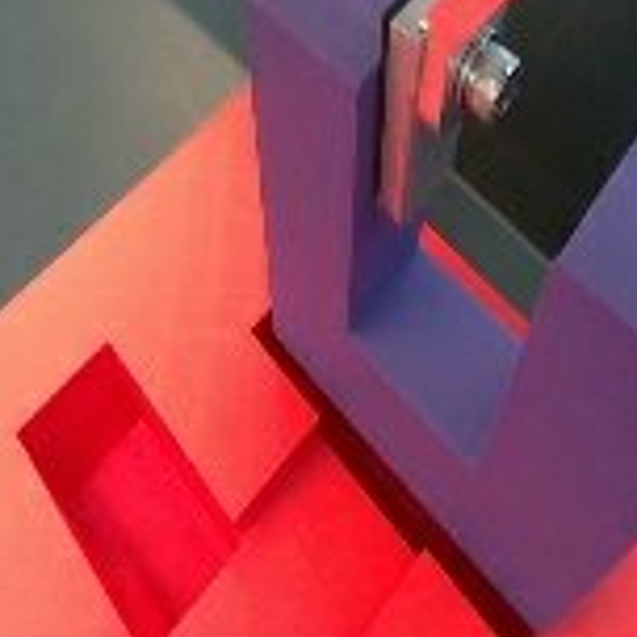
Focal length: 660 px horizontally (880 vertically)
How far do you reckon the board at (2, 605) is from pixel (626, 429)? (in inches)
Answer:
6.3 inches
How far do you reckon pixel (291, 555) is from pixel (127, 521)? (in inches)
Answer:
2.9 inches
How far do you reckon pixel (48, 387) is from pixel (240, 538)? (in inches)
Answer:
2.7 inches
